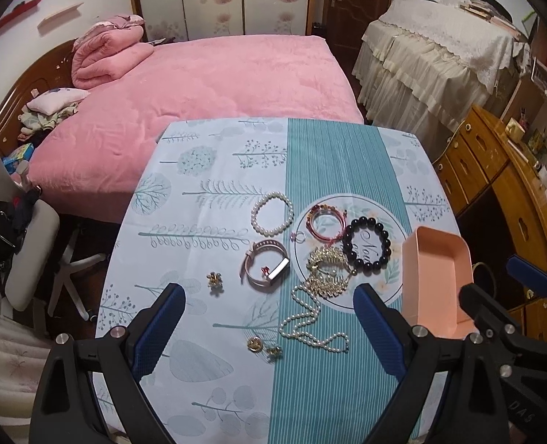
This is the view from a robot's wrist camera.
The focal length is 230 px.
Prompt: Which of the pink bed near <210, 85> or the empty pink tray near <436, 281> is the shorter distance from the camera? Tell me briefly.
Response: The empty pink tray is closer.

Prompt: Depth comparison between the patterned tablecloth near <210, 216> and the small gold flower brooch near <214, 280>: which is farther? Tell me briefly.
Response: Looks like the patterned tablecloth.

Prompt: Quick one: the spot at pixel <248, 351> or the spot at pixel <379, 231>, which is farther out from the camera? Tell me briefly.
Response: I'd go with the spot at pixel <379, 231>.

Prompt: Compare the spot at pixel <212, 281> with the spot at pixel <373, 147>: which one is closer to the camera? Tell me briefly.
Response: The spot at pixel <212, 281> sits closer.

Prompt: How far does the camera sit from the spot at pixel <181, 203>? Round it. Tell me briefly.
Response: Roughly 15 inches from the viewpoint.

